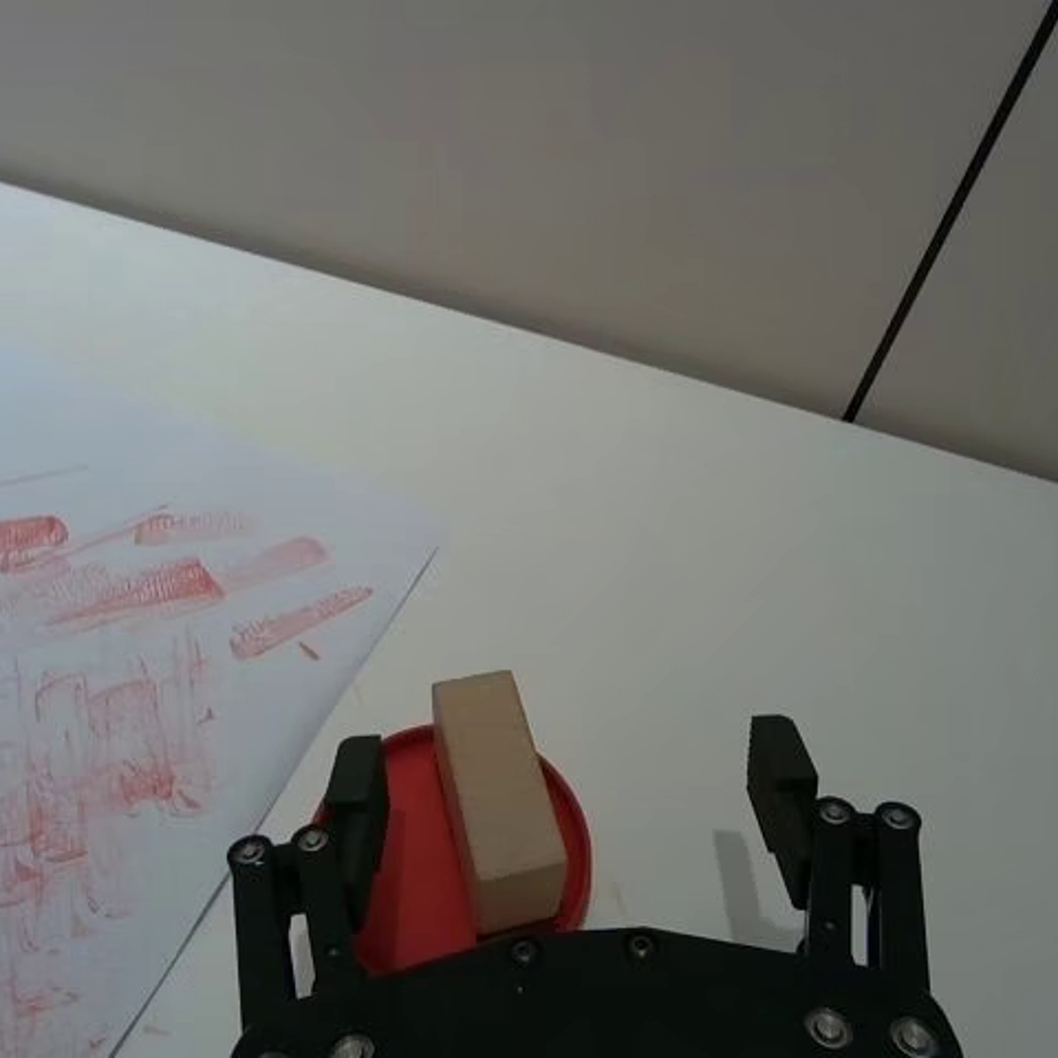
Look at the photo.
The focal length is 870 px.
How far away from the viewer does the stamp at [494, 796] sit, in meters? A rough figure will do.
about 0.17 m
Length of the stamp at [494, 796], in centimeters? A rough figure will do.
about 5 cm
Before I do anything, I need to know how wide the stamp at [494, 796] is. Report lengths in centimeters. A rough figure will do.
about 2 cm
